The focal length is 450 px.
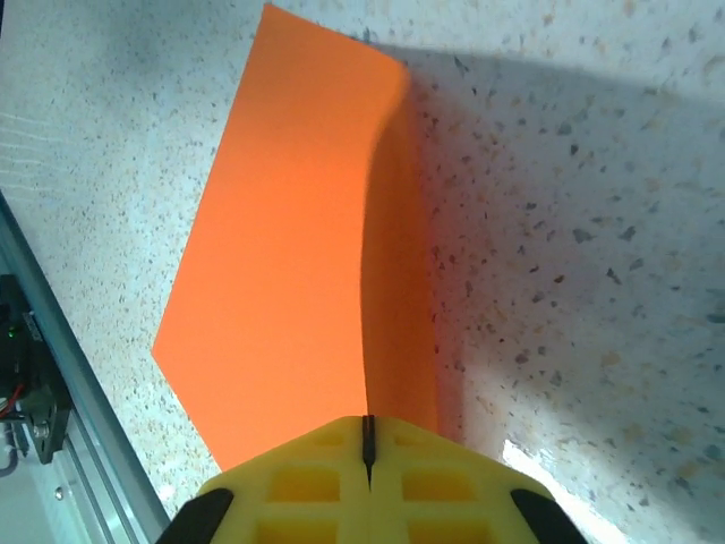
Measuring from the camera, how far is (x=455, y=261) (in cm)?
12.9

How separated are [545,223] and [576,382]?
0.131 feet

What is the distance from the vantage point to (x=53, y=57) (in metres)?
0.36

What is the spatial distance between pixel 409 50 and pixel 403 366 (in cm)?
9.9

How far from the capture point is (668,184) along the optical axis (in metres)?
0.10

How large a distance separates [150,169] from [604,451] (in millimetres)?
255

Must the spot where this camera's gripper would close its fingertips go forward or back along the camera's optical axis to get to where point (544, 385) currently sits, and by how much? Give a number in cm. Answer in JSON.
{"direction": "forward", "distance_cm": 2.0}

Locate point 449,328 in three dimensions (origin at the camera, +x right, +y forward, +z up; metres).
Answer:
(0.025, 0.130, -0.015)

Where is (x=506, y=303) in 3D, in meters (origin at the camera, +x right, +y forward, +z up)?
(0.038, 0.119, -0.007)

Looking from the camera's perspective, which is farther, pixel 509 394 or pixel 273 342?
pixel 273 342

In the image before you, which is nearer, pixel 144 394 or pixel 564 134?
pixel 564 134

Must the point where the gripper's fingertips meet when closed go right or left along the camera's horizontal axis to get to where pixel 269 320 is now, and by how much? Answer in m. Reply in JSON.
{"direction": "left", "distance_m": 0.040}

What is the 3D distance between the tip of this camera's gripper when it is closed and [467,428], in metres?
0.04

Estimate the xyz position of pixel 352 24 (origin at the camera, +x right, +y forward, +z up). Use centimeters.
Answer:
(-0.4, 15.3, 8.8)

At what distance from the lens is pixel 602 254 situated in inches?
4.10

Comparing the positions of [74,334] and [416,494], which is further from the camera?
[74,334]

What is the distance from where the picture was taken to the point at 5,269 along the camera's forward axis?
1.501 feet

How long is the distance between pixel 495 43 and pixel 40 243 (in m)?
0.42

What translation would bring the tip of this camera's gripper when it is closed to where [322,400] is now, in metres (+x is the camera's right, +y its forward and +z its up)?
(-0.017, 0.067, -0.010)

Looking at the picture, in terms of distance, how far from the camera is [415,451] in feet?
0.24

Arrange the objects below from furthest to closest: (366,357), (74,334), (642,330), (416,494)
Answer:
1. (74,334)
2. (366,357)
3. (642,330)
4. (416,494)

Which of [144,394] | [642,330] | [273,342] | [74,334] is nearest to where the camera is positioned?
[642,330]

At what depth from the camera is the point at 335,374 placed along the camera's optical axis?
0.510 ft

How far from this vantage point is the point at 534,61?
0.11m

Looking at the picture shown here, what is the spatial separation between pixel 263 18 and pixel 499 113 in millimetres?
121

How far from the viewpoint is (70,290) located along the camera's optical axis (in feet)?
1.11

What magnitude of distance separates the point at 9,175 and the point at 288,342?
1.508 feet
